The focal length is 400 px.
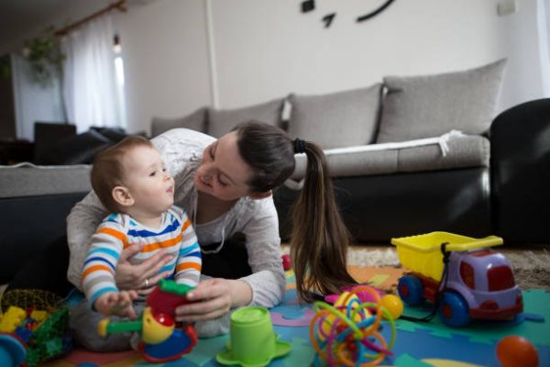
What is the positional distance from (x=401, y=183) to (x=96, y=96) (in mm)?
4031

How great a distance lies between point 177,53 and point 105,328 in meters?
3.75

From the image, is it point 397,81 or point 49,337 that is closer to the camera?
point 49,337

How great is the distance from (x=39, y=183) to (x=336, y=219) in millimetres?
1401

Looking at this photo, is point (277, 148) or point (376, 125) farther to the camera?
point (376, 125)

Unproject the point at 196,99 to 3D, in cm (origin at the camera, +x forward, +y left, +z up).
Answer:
(394, 78, 83)

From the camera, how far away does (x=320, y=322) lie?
76 cm

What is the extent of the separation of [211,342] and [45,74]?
532cm

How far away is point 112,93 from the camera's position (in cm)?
460

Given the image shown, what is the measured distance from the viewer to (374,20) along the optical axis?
2857mm

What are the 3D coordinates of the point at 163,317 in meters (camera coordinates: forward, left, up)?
(0.73, 0.20, -0.25)

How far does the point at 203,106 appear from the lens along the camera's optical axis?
144 inches

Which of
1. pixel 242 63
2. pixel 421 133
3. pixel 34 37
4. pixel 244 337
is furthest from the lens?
pixel 34 37

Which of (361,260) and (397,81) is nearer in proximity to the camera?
(361,260)

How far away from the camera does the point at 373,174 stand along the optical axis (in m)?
1.91

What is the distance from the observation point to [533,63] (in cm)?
239

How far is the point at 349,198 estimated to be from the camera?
1955 mm

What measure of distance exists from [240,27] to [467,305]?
128 inches

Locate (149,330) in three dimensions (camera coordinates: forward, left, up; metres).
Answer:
(0.71, 0.22, -0.26)

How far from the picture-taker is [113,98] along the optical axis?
4605 mm

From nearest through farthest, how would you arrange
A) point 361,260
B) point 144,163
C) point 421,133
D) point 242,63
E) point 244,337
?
point 244,337, point 144,163, point 361,260, point 421,133, point 242,63

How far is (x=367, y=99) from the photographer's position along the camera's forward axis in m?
2.53

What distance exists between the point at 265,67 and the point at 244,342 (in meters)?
2.97
